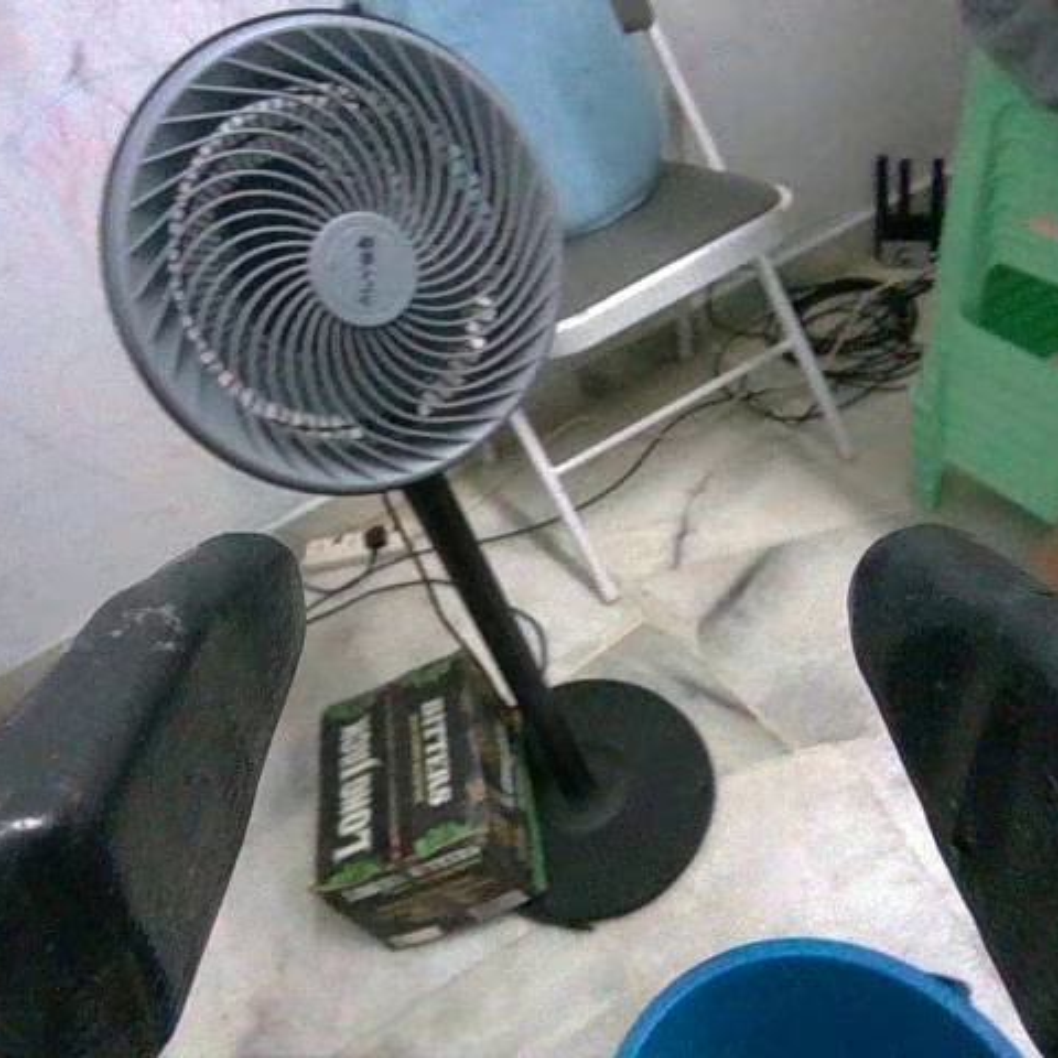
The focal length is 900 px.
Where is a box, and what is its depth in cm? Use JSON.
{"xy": [426, 825], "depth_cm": 84.2}
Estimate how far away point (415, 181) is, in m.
0.501
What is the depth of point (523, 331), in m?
0.553
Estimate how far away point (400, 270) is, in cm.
50.2
